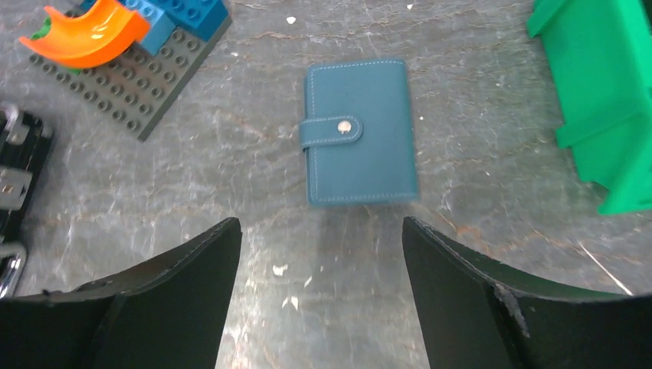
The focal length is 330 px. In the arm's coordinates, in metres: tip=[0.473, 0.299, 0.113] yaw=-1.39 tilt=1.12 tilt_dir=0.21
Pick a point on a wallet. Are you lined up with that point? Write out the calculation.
Wallet: pixel (356, 137)
Going straight down, the gripper lands at: (332, 239)
Error right in the image ≈ 0.018 m
Error up in the image ≈ 0.068 m
Image right, in the arm's axes = (cos(yaw), sin(yaw)) = (cos(-1.39), sin(-1.39)) = (0.180, -0.984)
Image up, in the arm's axes = (-sin(yaw), cos(yaw)) = (0.984, 0.180)
Move = error right × image right + error up × image up = 0.018 × (0.180, -0.984) + 0.068 × (0.984, 0.180) = (0.070, -0.005) m
New position = tip + move = (0.473, 0.299) + (0.070, -0.005) = (0.543, 0.294) m
Distance to move = √(0.070² + (-0.005)²) = 0.070 m
Lined up (within 0.02 m)? 0.070 ≥ 0.02, so no
